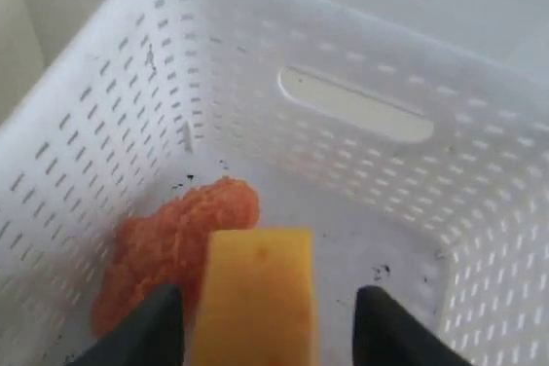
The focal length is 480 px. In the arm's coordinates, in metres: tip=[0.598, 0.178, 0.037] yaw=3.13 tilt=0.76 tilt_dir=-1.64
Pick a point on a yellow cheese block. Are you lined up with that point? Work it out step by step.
Yellow cheese block: pixel (254, 352)
Spot straight below the gripper: (272, 321)
Offset right in the image ≈ -0.005 m
Offset up in the image ≈ -0.007 m
Image right, in the arm's axes = (cos(yaw), sin(yaw)) = (cos(3.13), sin(3.13)) = (-1.000, 0.012)
Image up, in the arm's axes = (-sin(yaw), cos(yaw)) = (-0.012, -1.000)
Move = offset right × image right + offset up × image up = -0.005 × (-1.000, 0.012) + (-0.007) × (-0.012, -1.000) = (0.005, 0.007) m
New position = tip + move = (0.598, 0.178) + (0.005, 0.007) = (0.603, 0.185) m
Length of the move = √(0.005² + 0.007²) = 0.009 m
Lined up (within 0.02 m)? 0.009 < 0.02, so yes
